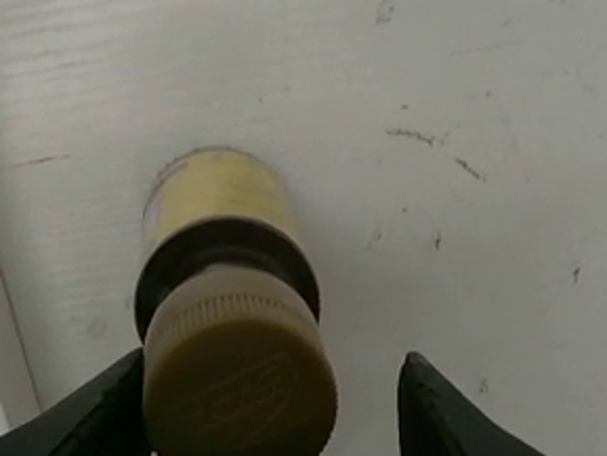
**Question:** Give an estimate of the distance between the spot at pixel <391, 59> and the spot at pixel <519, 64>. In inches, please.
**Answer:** 1.6 in

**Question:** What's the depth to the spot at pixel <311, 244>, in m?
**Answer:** 0.266 m

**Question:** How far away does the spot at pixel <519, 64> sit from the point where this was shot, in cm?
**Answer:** 26.3 cm

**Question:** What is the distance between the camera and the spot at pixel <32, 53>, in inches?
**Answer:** 9.6 in

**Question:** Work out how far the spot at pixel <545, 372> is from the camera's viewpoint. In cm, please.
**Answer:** 28.5 cm

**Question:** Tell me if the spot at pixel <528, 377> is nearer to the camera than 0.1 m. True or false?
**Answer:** False

